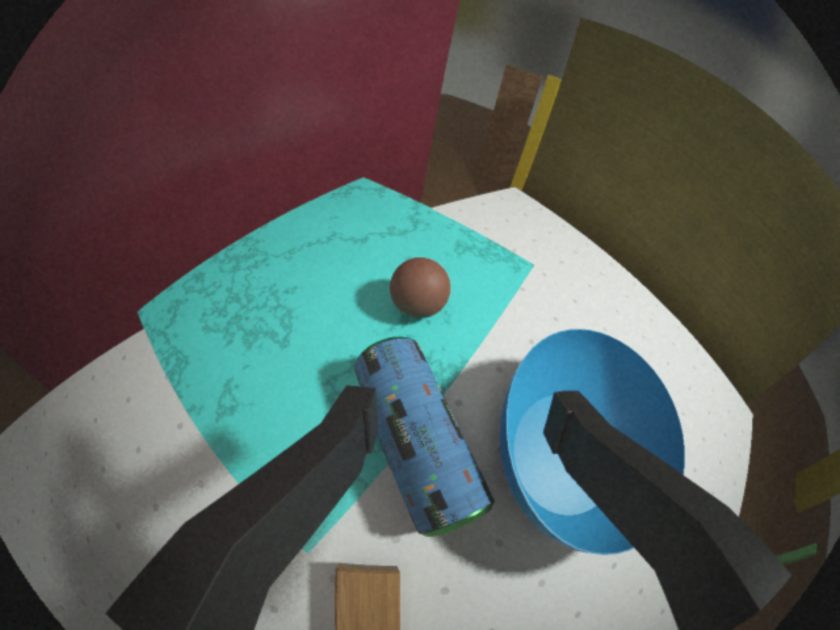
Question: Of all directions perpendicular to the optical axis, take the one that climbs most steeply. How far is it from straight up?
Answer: approximately 51 degrees

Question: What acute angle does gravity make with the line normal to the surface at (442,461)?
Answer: approximately 1 degree

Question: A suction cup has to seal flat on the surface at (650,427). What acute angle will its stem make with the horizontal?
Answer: approximately 28 degrees

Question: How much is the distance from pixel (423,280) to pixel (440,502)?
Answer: approximately 168 mm

